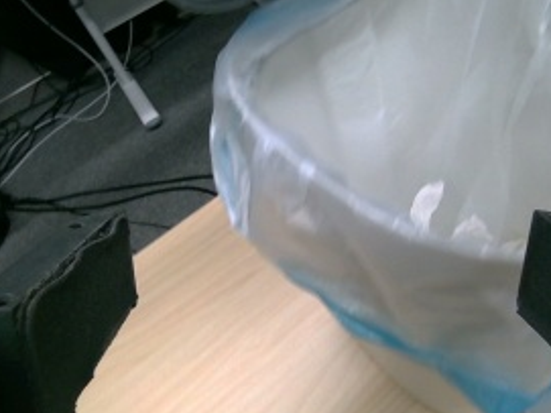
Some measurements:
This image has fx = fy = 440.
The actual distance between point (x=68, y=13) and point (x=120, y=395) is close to 1.82 metres.
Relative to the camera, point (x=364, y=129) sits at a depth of 0.30 metres.
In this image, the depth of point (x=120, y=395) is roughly 0.39 metres.
